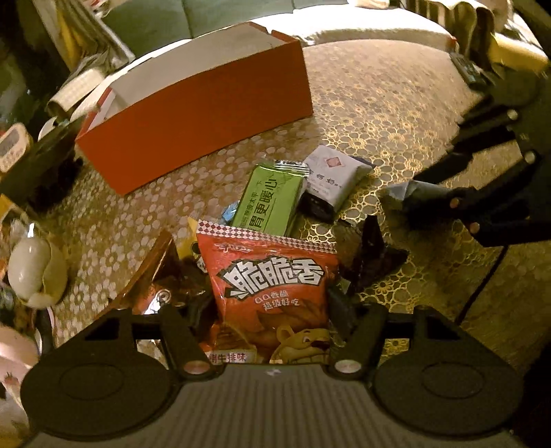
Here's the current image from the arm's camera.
Question: The red snack bag at (271, 286) is less than 0.061 m from camera, true?
Answer: no

Question: In three-dimensional space, how far apart are the open orange box at (199, 116) and point (353, 88)? Measure in metres. Round it.
Answer: about 0.24 m

Question: What distance is the white packet at (332, 175) from the camera at? Measure in metres. Round it.
Answer: about 0.23 m

Question: From the patterned table at (395, 103), how far is the dark wrapper at (370, 255)? Measure in metres. Round it.
Answer: about 0.26 m

Question: Is the distance from the camera to point (353, 88) greater than the distance to the open orange box at (199, 116)?
Answer: yes

Question: Taking depth into account, what's the distance between the white packet at (332, 175) and the red snack bag at (271, 286)? Measure in metres. Round it.
Answer: about 0.13 m

